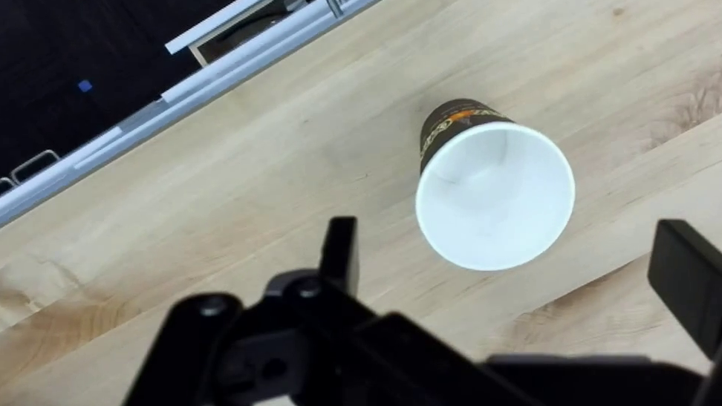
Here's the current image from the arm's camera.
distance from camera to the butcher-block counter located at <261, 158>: 396 mm
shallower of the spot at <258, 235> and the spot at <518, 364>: the spot at <518, 364>
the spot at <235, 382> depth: 113 mm
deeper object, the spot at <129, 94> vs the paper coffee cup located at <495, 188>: the spot at <129, 94>
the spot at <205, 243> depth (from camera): 423 mm
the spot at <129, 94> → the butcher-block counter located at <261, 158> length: 929 mm
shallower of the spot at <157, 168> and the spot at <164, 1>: the spot at <157, 168>
